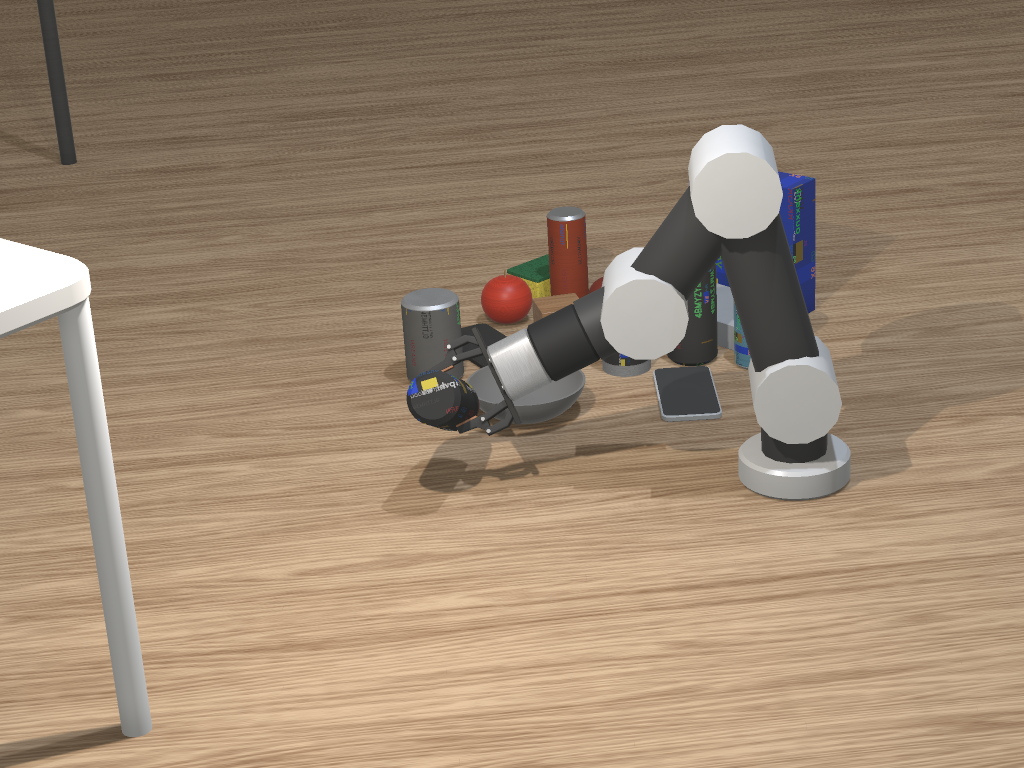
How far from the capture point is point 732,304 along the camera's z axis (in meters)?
2.710

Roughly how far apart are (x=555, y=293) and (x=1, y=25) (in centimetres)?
234.1

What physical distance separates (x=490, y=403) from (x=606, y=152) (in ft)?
3.791

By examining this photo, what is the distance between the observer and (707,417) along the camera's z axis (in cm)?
245.7

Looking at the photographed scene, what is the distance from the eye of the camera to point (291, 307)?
2.893m

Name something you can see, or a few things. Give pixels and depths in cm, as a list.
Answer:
- can (430, 329): 256.5 cm
- jar (441, 400): 222.0 cm

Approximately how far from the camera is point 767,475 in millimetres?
2246

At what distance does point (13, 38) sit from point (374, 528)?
2671mm

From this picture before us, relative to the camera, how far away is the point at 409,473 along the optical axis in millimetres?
2369

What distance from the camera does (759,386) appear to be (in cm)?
220.5

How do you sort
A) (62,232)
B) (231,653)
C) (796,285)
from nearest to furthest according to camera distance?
(231,653)
(796,285)
(62,232)

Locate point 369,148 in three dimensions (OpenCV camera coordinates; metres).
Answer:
(-0.252, -0.416, 3.601)

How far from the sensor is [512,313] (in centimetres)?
275.5

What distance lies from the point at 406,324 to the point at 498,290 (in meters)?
0.213

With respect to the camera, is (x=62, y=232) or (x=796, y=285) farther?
(x=62, y=232)

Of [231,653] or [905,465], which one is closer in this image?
[231,653]

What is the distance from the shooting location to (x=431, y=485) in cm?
233.7

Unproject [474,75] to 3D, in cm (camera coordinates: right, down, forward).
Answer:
(-7.4, -61.0, 402.7)
